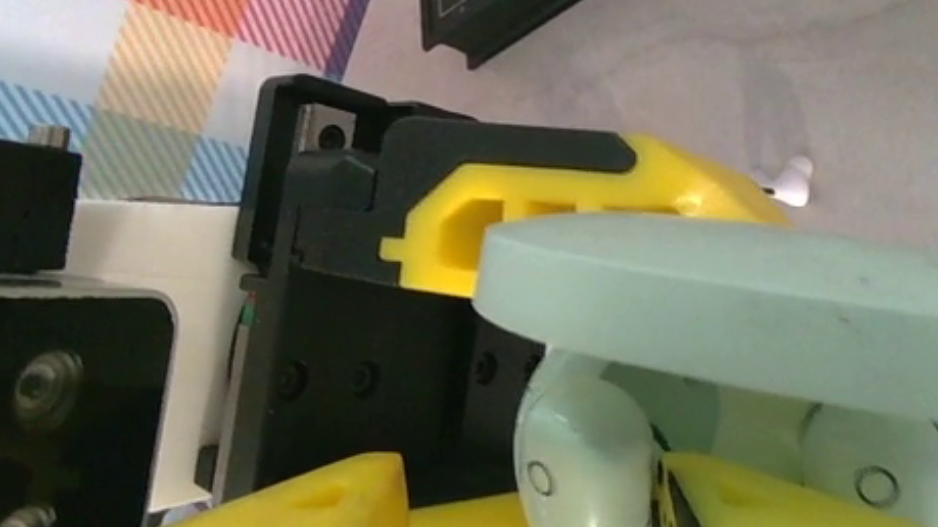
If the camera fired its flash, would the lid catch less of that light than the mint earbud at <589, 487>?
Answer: no
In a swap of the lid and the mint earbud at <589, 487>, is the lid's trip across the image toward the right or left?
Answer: left
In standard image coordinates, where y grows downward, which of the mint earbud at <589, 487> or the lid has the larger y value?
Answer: the mint earbud
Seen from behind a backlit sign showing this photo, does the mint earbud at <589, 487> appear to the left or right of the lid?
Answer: right
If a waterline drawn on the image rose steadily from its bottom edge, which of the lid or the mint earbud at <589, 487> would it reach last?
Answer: the lid
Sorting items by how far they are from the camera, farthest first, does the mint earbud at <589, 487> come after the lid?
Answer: no
